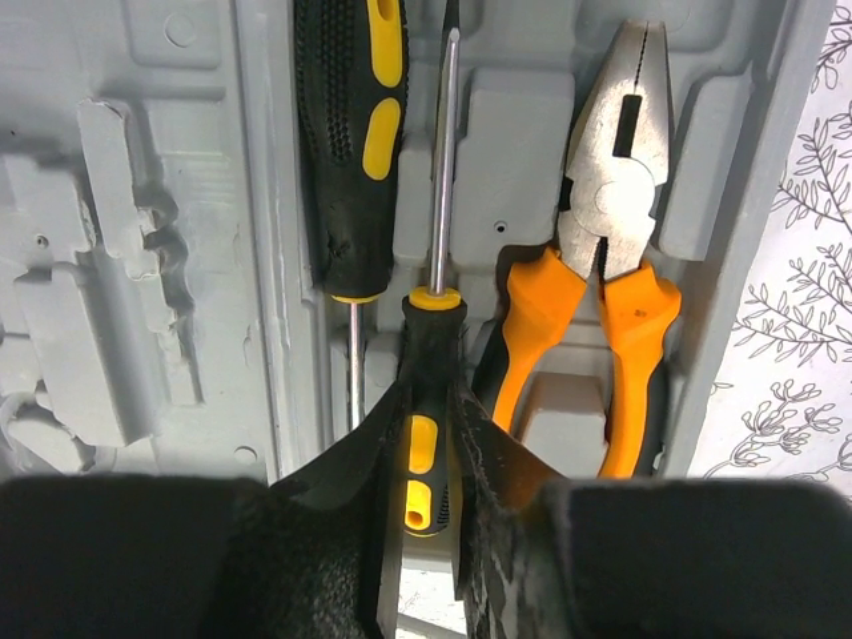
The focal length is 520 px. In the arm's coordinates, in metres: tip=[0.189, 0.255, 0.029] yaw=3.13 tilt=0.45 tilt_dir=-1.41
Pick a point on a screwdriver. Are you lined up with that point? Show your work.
Screwdriver: at (350, 40)
Where the gripper would land: (428, 390)
Error right in the picture ≈ -0.015 m
Error up in the picture ≈ 0.089 m
Picture right, in the arm's axes = (cos(yaw), sin(yaw)) = (cos(3.13), sin(3.13)) = (-1.000, 0.012)
Picture up, in the arm's axes = (-sin(yaw), cos(yaw)) = (-0.012, -1.000)
Move = error right × picture right + error up × picture up = -0.015 × (-1.000, 0.012) + 0.089 × (-0.012, -1.000) = (0.014, -0.089) m
New position = tip + move = (0.189, 0.255) + (0.014, -0.089) = (0.203, 0.166) m
Distance to move = √(0.014² + (-0.089)²) = 0.090 m
Lined up (within 0.02 m)? 0.090 ≥ 0.02, so no
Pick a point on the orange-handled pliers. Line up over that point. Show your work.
Orange-handled pliers: at (617, 163)
Where the gripper would land: (428, 390)
Error right in the picture ≈ 0.045 m
Error up in the picture ≈ 0.063 m
Picture right, in the arm's axes = (cos(yaw), sin(yaw)) = (cos(3.13), sin(3.13)) = (-1.000, 0.012)
Picture up, in the arm's axes = (-sin(yaw), cos(yaw)) = (-0.012, -1.000)
Move = error right × picture right + error up × picture up = 0.045 × (-1.000, 0.012) + 0.063 × (-0.012, -1.000) = (-0.046, -0.062) m
New position = tip + move = (0.189, 0.255) + (-0.046, -0.062) = (0.143, 0.193) m
Distance to move = √((-0.046)² + (-0.062)²) = 0.077 m
Lined up before the move (within 0.02 m)? 0.077 ≥ 0.02, so no
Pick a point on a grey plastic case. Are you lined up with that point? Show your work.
Grey plastic case: at (173, 342)
Where the gripper would land: (428, 390)
Error right in the picture ≈ -0.086 m
Error up in the picture ≈ 0.004 m
Picture right, in the arm's axes = (cos(yaw), sin(yaw)) = (cos(3.13), sin(3.13)) = (-1.000, 0.012)
Picture up, in the arm's axes = (-sin(yaw), cos(yaw)) = (-0.012, -1.000)
Move = error right × picture right + error up × picture up = -0.086 × (-1.000, 0.012) + 0.004 × (-0.012, -1.000) = (0.086, -0.005) m
New position = tip + move = (0.189, 0.255) + (0.086, -0.005) = (0.275, 0.250) m
Distance to move = √(0.086² + (-0.005)²) = 0.086 m
Lined up (within 0.02 m)? 0.086 ≥ 0.02, so no
